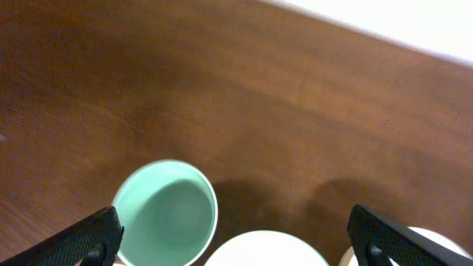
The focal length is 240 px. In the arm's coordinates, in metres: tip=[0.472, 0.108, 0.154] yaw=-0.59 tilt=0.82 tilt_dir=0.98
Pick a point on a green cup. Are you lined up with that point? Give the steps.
Green cup: pixel (165, 200)
Going straight down, the gripper lands at: (235, 221)
Offset right in the picture ≈ -0.074 m
Offset up in the picture ≈ 0.020 m
Picture right, in the arm's axes = (cos(yaw), sin(yaw)) = (cos(-0.59), sin(-0.59)) = (0.831, -0.556)
Picture up, in the arm's axes = (-sin(yaw), cos(yaw)) = (0.556, 0.831)
Move = offset right · picture right + offset up · picture up = -0.074 · (0.831, -0.556) + 0.020 · (0.556, 0.831) = (-0.050, 0.058) m
Target = tip + move = (0.472, 0.108) + (-0.050, 0.058) = (0.422, 0.166) m
Distance to move = √((-0.050)² + 0.058²) = 0.077 m
Lined up (within 0.02 m)? 0.077 ≥ 0.02, so no
